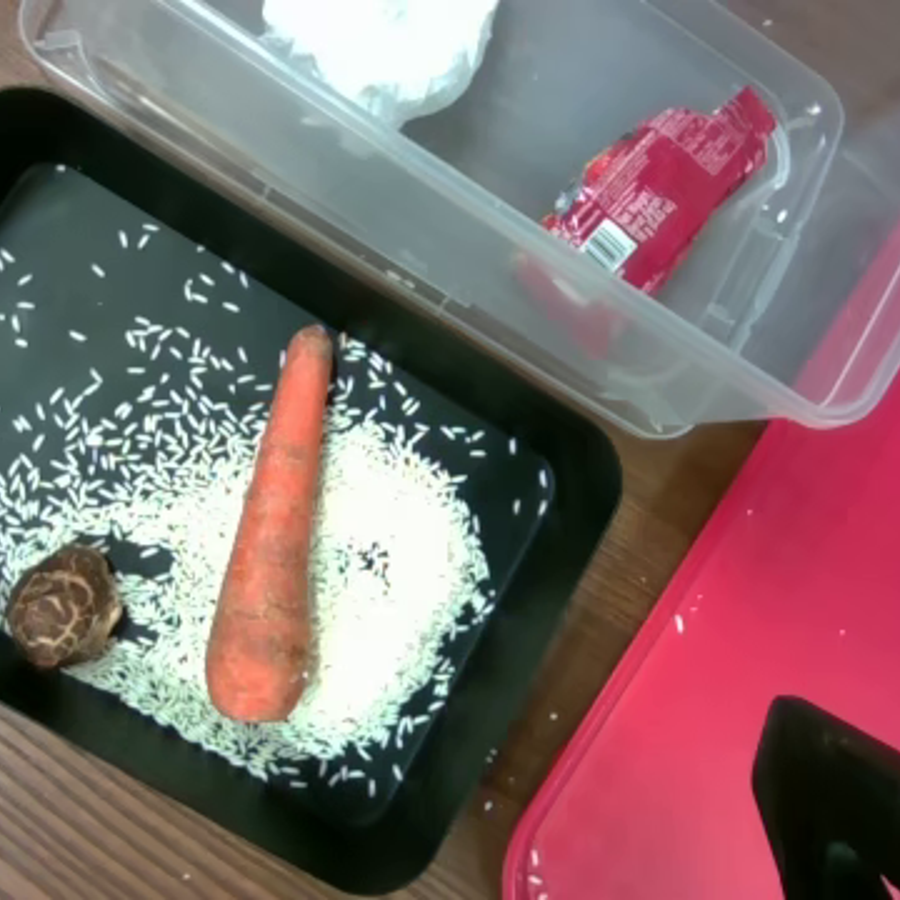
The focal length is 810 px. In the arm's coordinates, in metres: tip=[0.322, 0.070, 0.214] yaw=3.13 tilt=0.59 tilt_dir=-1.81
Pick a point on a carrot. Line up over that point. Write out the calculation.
Carrot: at (258, 651)
Spot straight below the gripper: (285, 610)
Error right in the picture ≈ -0.009 m
Error up in the picture ≈ -0.013 m
Picture right, in the arm's axes = (cos(yaw), sin(yaw)) = (cos(3.13), sin(3.13)) = (-1.000, 0.012)
Picture up, in the arm's axes = (-sin(yaw), cos(yaw)) = (-0.012, -1.000)
Move = error right · picture right + error up · picture up = -0.009 · (-1.000, 0.012) + (-0.013) · (-0.012, -1.000) = (0.009, 0.013) m
New position = tip + move = (0.322, 0.070) + (0.009, 0.013) = (0.331, 0.083) m
Distance to move = √(0.009² + 0.013²) = 0.016 m
Already lined up (within 0.02 m)? 0.016 < 0.02, so yes
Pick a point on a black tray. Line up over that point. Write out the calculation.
Black tray: at (3, 191)
Spot straight below the gripper: (285, 610)
Error right in the picture ≈ -0.110 m
Error up in the picture ≈ 0.157 m
Picture right, in the arm's axes = (cos(yaw), sin(yaw)) = (cos(3.13), sin(3.13)) = (-1.000, 0.012)
Picture up, in the arm's axes = (-sin(yaw), cos(yaw)) = (-0.012, -1.000)
Move = error right · picture right + error up · picture up = -0.110 · (-1.000, 0.012) + 0.157 · (-0.012, -1.000) = (0.108, -0.158) m
New position = tip + move = (0.322, 0.070) + (0.108, -0.158) = (0.430, -0.088) m
Distance to move = √(0.108² + (-0.158)²) = 0.191 m
Already lined up (within 0.02 m)? 0.191 ≥ 0.02, so no
